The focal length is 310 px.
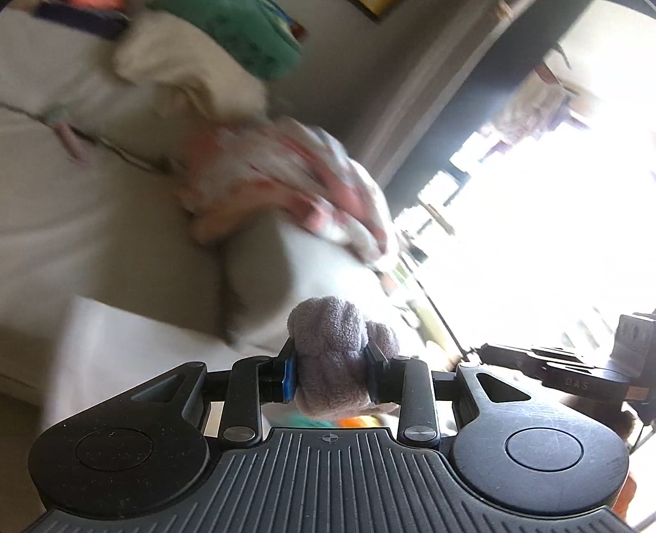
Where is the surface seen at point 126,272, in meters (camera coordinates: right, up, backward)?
(-0.351, -0.001, -0.446)

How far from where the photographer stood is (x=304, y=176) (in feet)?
1.954

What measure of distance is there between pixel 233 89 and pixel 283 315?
0.616 m

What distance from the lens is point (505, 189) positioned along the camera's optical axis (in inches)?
89.68

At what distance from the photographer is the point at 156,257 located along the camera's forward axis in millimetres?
520

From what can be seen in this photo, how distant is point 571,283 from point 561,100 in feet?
4.308

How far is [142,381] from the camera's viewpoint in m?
0.292

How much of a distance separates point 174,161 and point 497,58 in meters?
1.074

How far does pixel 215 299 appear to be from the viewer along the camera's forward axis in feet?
1.835

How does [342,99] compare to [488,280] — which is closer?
[342,99]

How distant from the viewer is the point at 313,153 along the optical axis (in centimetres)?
58.6

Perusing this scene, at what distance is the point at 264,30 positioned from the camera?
0.600m

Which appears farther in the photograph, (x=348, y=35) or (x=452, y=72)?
(x=348, y=35)

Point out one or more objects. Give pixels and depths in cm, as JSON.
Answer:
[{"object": "fuzzy lilac toy", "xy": [334, 352], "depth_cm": 11.9}]

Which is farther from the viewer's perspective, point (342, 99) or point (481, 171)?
point (481, 171)

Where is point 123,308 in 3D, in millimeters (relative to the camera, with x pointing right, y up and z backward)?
(-325, -58, -402)

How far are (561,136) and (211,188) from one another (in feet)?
8.391

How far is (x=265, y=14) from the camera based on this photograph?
591mm
